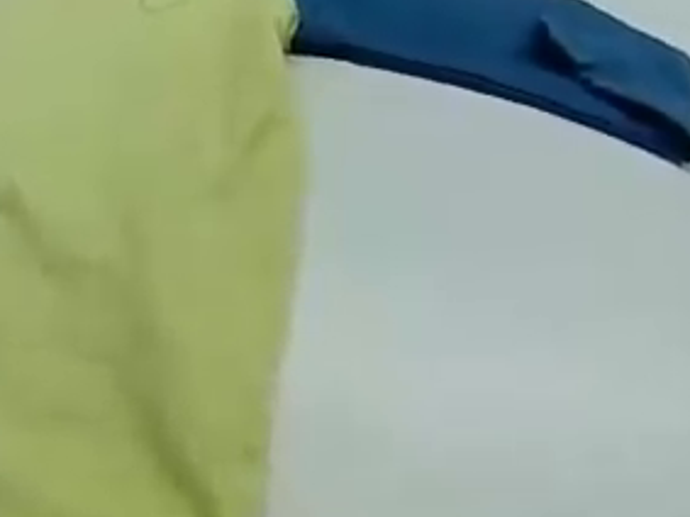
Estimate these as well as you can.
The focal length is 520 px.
- the table at (588, 420) depth from viewpoint: 13.8 centimeters
- camera range to the spot at pixel (96, 40): 22.6 centimeters
- how much farther the spot at pixel (549, 188) is than the spot at pixel (637, 408): 4.4 centimeters
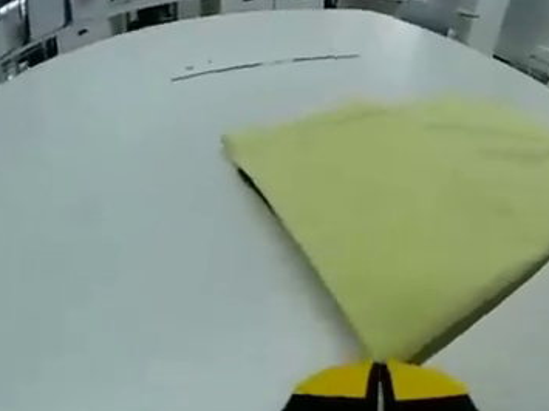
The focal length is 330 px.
- the yellow garment at (426, 195) depth from viewpoint: 20.1 centimeters
- camera range to the spot at pixel (245, 73): 40.3 centimeters
- how much farther the spot at pixel (512, 37) is than the spot at pixel (473, 11): 45.9 centimeters
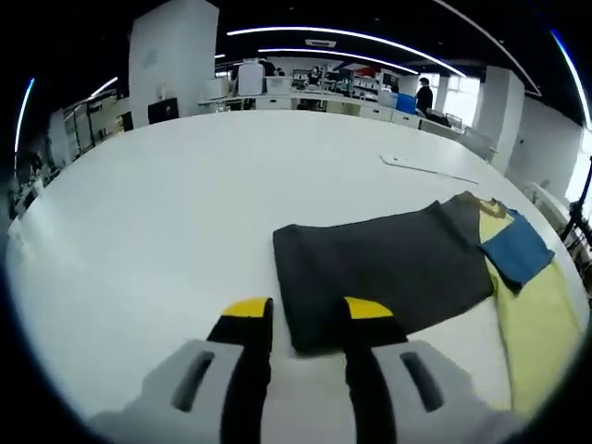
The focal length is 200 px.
- the garment at (388, 264) depth from viewpoint: 15.0 centimeters
- camera range to the wide white worktop at (166, 213): 19.2 centimeters
- how much farther the spot at pixel (158, 191) is than the spot at pixel (163, 214): 4.0 centimeters
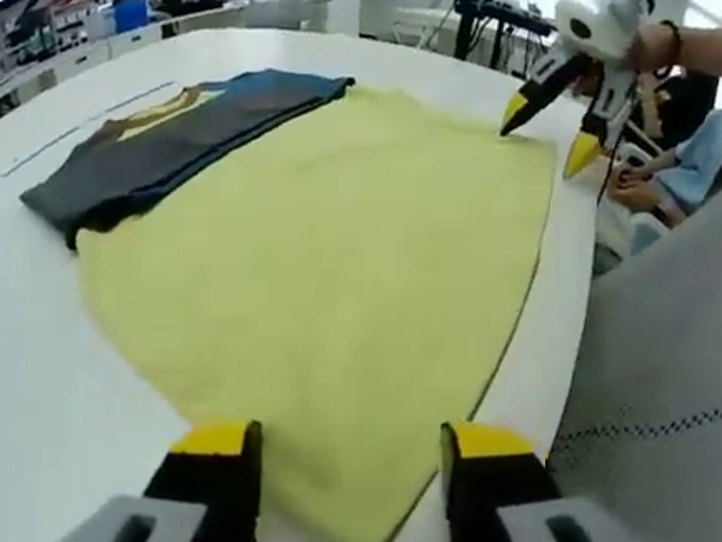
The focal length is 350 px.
- the yellow garment at (332, 269) depth from viewpoint: 17.4 centimeters
- camera range to the spot at pixel (170, 327): 14.1 centimeters
- how much farther the spot at pixel (601, 87) is than the spot at pixel (397, 349): 9.3 centimeters
